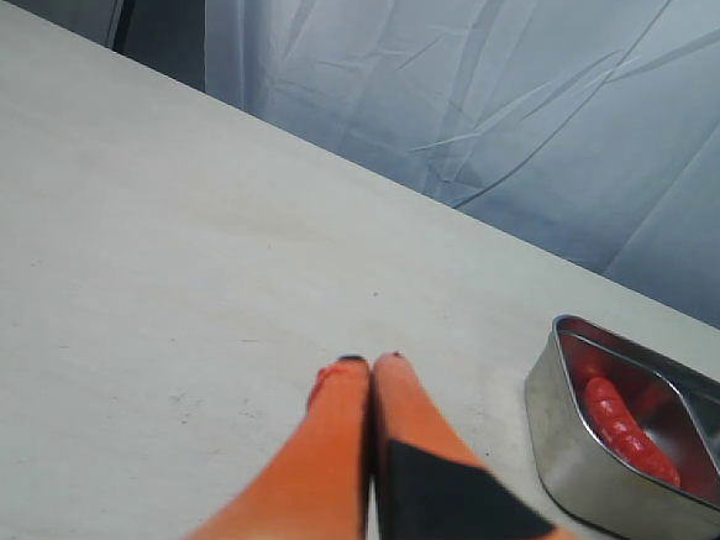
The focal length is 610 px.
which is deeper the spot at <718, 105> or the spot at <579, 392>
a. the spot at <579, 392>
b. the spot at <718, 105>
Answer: b
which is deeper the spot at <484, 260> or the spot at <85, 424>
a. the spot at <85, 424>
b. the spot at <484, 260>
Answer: b
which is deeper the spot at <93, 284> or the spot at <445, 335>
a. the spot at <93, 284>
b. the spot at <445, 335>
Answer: b
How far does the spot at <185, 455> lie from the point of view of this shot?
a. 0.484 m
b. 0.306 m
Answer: b
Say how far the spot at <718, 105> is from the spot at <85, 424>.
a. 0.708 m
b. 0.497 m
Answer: a
